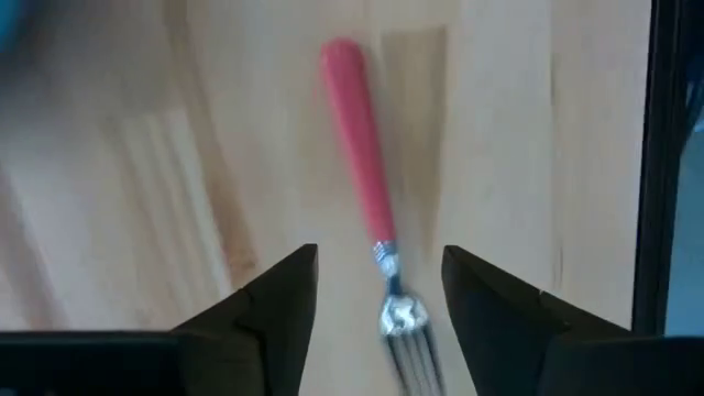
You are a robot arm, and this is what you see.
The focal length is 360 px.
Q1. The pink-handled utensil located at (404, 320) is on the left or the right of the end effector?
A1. Right

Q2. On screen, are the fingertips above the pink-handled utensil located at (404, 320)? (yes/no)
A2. Yes

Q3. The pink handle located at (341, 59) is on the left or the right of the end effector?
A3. Left

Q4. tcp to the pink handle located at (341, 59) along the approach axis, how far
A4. 3.0 in

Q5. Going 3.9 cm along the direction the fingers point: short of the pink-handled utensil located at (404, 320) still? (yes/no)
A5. Yes

